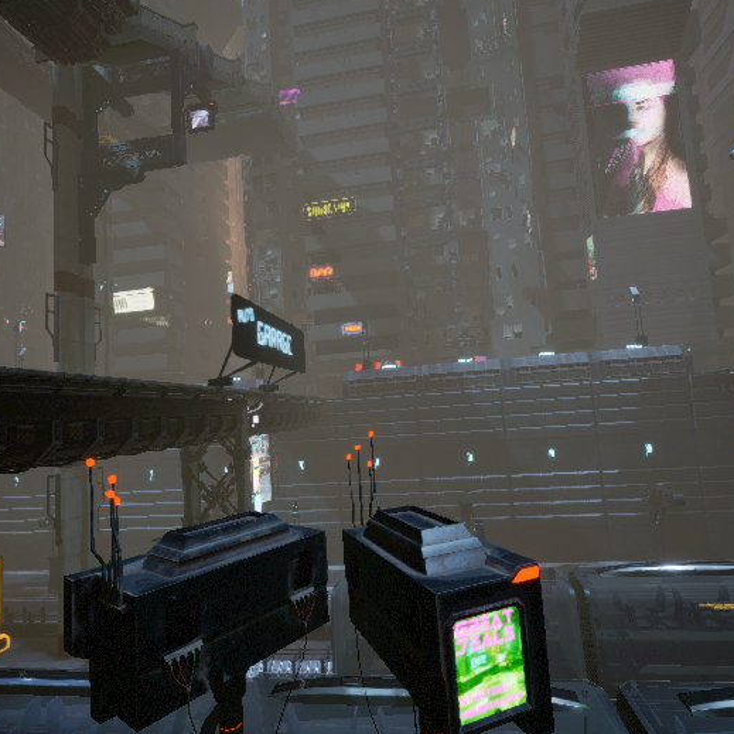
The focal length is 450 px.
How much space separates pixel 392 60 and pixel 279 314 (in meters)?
28.1

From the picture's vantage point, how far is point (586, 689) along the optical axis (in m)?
13.7

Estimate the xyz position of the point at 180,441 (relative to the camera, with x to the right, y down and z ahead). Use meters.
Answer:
(-6.59, 2.66, 15.94)

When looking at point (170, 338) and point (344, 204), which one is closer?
point (344, 204)

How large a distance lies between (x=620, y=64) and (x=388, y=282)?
30.0m

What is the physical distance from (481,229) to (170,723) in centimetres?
4435

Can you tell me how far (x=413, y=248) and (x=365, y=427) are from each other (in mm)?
20594

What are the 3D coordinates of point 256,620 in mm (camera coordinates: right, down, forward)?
(-1301, 2993, 5294)

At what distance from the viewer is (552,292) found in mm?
45473

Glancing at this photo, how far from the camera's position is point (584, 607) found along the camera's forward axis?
1447cm

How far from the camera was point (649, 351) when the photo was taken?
31.2 meters

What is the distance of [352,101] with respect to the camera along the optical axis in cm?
4601

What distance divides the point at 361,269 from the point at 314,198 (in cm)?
901

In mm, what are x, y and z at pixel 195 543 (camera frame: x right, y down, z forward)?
(-1915, 1983, 5034)

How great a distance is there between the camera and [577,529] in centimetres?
3033

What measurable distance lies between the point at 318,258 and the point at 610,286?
27.6 meters

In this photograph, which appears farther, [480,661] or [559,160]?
[559,160]

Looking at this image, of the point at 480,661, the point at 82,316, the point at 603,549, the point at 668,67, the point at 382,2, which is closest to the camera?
the point at 480,661

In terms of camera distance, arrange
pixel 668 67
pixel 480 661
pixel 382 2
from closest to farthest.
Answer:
pixel 480 661 < pixel 668 67 < pixel 382 2

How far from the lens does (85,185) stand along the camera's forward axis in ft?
81.2

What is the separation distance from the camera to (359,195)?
4512 centimetres

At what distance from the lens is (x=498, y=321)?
146ft

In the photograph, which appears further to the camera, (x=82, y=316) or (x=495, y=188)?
(x=495, y=188)
